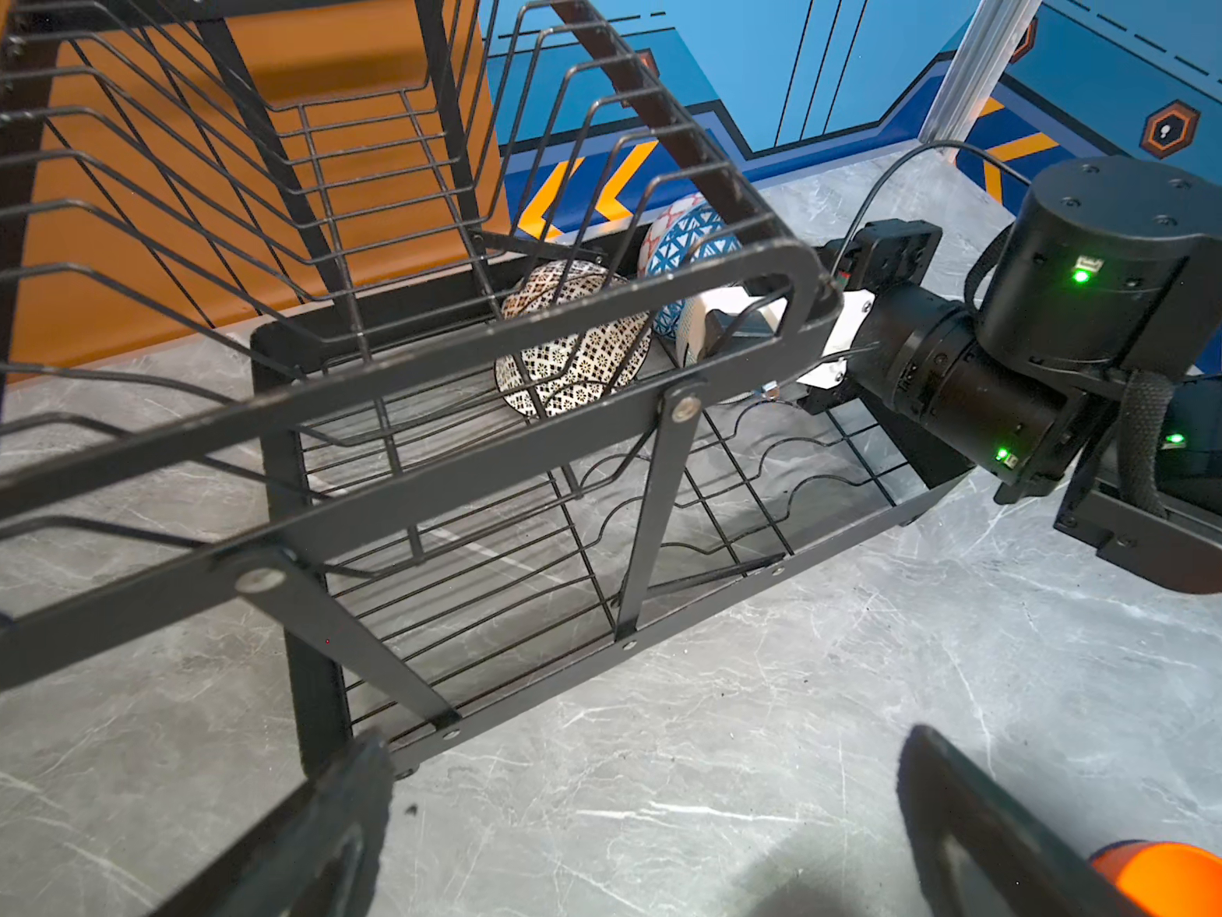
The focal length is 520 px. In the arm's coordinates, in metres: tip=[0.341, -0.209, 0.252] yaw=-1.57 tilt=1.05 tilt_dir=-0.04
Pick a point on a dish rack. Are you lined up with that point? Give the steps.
Dish rack: at (477, 550)
Spot straight below the gripper: (608, 806)
Offset right in the image ≈ -0.094 m
Offset up in the image ≈ 0.140 m
Image right, in the arm's axes = (cos(yaw), sin(yaw)) = (cos(-1.57), sin(-1.57)) = (0.001, -1.000)
Image up, in the arm's axes = (-sin(yaw), cos(yaw)) = (1.000, 0.001)
Move = offset right × image right + offset up × image up = -0.094 × (0.001, -1.000) + 0.140 × (1.000, 0.001) = (0.140, 0.094) m
Target = tip + move = (0.341, -0.209) + (0.140, 0.094) = (0.481, -0.115) m
Distance to move = √(0.140² + 0.094²) = 0.169 m
Lined up (within 0.02 m)? 0.169 ≥ 0.02, so no
